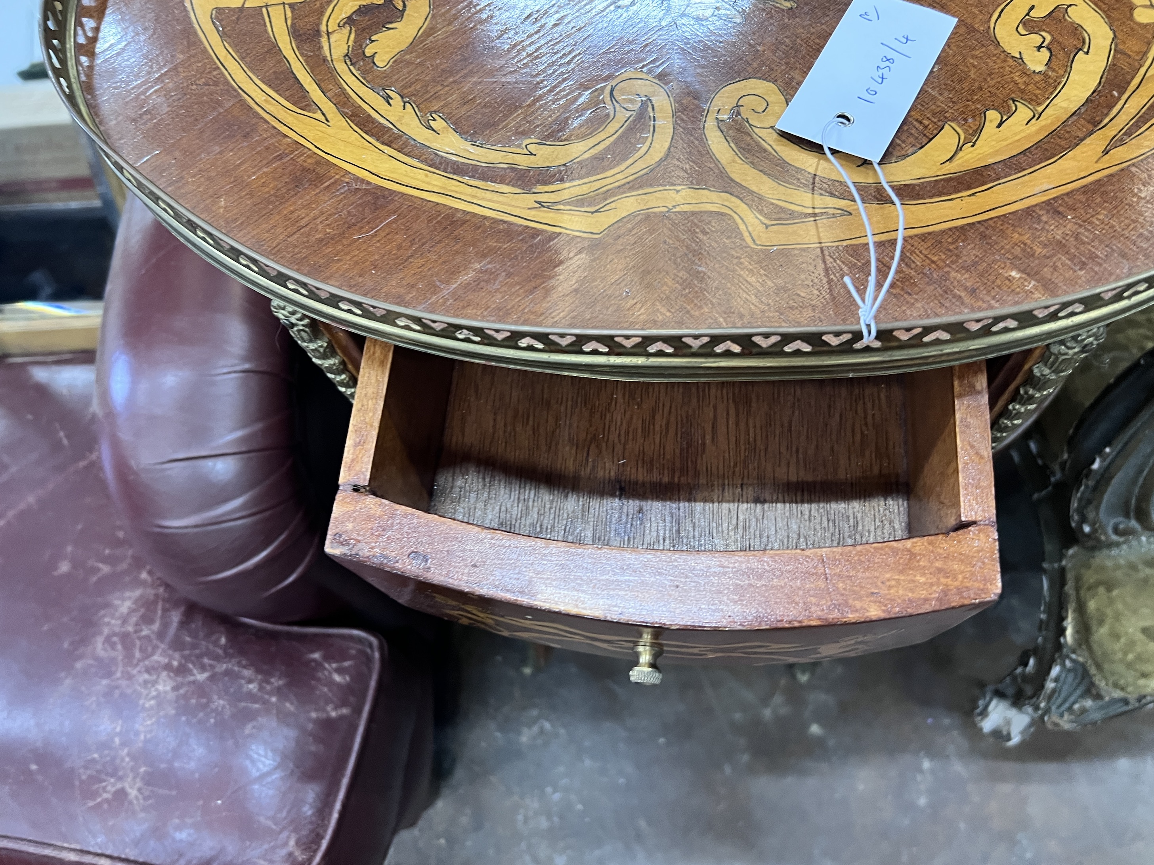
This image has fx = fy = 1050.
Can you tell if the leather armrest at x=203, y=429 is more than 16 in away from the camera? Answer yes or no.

yes

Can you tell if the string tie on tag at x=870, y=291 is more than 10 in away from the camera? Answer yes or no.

yes

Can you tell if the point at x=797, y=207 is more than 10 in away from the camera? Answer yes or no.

yes

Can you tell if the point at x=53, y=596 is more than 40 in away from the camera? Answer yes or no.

no

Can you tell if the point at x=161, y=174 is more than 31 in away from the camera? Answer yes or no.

no

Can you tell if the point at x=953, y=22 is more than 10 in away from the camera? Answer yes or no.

yes

